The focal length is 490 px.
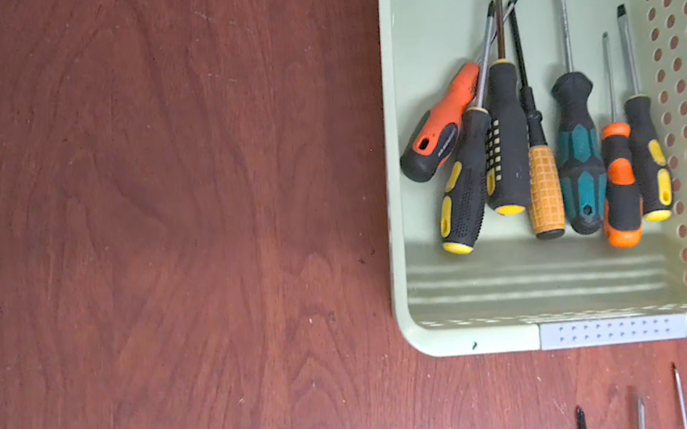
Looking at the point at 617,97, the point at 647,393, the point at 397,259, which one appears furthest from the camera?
the point at 617,97

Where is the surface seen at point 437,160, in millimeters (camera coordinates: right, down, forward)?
(58, -31, 288)

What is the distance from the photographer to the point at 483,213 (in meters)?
0.283

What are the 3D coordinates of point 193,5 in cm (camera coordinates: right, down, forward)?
(-8.6, -12.0, 32.7)

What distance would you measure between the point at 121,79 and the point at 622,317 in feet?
0.988

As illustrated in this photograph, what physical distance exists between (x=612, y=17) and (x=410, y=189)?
0.205 meters

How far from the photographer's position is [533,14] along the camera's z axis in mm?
329

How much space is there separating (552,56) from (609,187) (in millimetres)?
100

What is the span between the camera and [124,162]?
308mm

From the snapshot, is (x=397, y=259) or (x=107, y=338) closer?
(x=397, y=259)

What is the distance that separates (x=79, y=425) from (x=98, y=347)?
3.6cm

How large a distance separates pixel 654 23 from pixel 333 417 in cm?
33.0

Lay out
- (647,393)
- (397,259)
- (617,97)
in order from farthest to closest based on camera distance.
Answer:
1. (617,97)
2. (647,393)
3. (397,259)

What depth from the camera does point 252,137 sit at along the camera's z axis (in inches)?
12.24

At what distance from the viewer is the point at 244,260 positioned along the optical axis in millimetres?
297

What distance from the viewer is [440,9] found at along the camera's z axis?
0.328m

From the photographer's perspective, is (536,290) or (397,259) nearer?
(397,259)

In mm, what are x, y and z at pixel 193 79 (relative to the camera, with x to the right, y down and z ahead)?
(-84, -75, 318)

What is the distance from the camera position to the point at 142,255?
29.8 cm

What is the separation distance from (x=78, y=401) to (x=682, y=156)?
14.80 inches

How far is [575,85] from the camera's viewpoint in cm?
29.7

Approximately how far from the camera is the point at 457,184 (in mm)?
284
